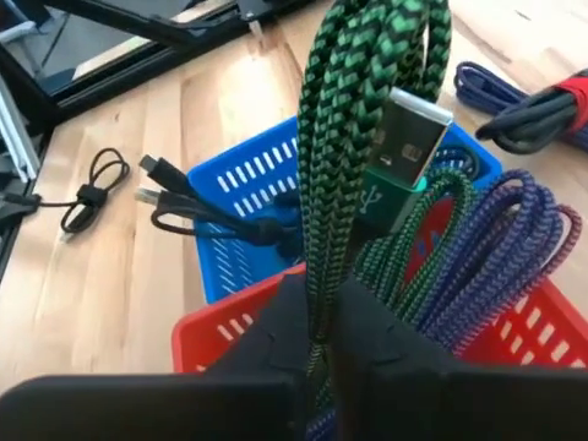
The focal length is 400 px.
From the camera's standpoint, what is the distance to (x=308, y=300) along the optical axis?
0.086m

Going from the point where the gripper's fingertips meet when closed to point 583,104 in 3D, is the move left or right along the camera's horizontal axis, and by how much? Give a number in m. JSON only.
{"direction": "right", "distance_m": 0.152}

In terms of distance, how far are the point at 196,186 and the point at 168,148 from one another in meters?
0.157

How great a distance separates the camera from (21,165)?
457 mm

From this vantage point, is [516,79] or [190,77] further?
[190,77]

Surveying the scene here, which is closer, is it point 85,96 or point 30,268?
point 30,268

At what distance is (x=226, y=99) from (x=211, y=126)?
0.141ft

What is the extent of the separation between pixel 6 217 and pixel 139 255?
0.206 m

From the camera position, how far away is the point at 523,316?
0.517 feet

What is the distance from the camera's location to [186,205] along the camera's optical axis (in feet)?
0.682

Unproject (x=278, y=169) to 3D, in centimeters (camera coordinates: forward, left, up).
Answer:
(27.3, 1.1, 3.5)

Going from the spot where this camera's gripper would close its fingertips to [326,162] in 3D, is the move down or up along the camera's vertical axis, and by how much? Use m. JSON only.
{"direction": "up", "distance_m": 0.030}

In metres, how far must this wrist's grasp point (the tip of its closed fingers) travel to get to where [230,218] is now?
0.116

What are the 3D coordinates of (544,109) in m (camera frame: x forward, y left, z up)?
(0.213, -0.131, 0.058)

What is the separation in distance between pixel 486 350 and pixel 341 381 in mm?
133

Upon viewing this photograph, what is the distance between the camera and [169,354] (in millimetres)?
249

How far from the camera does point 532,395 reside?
3.6 cm

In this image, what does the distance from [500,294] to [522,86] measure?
8.71 inches

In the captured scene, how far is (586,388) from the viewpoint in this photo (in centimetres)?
3.6

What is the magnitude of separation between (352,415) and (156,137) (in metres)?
0.400

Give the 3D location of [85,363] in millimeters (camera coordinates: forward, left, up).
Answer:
(266, 145, -99)

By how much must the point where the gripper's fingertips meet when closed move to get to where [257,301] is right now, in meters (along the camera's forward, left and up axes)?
(0.079, 0.022, -0.020)

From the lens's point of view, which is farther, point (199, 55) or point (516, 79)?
point (199, 55)

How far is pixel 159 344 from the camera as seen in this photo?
0.839 ft

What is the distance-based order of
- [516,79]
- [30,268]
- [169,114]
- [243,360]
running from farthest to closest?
[169,114], [30,268], [516,79], [243,360]

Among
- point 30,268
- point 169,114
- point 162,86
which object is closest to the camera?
point 30,268

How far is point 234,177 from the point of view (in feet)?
0.883
